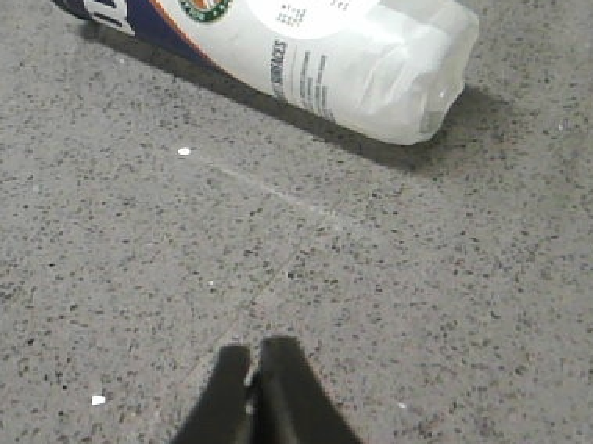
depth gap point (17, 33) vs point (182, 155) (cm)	5.6
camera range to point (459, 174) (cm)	36.7
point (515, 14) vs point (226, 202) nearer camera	point (226, 202)
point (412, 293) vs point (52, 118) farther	point (52, 118)
